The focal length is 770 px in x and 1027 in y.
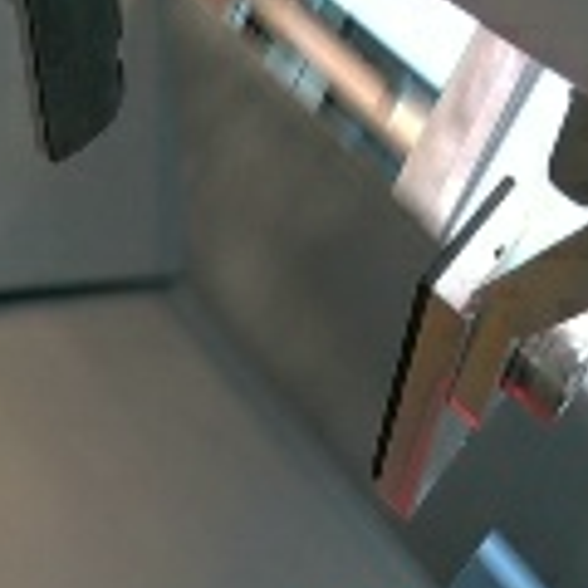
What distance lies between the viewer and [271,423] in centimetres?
57.1

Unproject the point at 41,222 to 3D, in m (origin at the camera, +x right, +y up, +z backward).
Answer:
(-0.168, 0.036, -0.500)

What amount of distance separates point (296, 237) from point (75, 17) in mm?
458

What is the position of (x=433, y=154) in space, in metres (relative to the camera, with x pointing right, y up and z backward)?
(0.105, 0.079, -0.621)

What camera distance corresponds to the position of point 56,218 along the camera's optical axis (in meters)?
0.515

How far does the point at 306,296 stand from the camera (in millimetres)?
601

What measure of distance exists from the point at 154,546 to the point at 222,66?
1.114ft

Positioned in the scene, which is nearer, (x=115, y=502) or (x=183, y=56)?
(x=115, y=502)

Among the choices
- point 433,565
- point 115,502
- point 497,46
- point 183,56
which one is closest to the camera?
point 115,502

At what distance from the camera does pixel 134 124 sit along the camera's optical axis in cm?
60.5

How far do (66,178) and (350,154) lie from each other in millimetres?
213

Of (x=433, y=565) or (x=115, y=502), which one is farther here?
(x=433, y=565)

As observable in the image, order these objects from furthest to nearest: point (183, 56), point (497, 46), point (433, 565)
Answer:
point (183, 56) → point (497, 46) → point (433, 565)

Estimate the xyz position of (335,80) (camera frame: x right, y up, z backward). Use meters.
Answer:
(0.105, 0.429, -2.174)

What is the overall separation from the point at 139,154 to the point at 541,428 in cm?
33.2

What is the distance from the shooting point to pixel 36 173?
503mm

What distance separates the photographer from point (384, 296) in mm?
582

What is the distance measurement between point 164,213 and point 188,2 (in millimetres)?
136

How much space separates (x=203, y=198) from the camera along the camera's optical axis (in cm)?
63.6

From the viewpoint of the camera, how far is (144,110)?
2.029ft

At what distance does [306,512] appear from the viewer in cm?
51.7

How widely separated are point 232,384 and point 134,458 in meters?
0.142
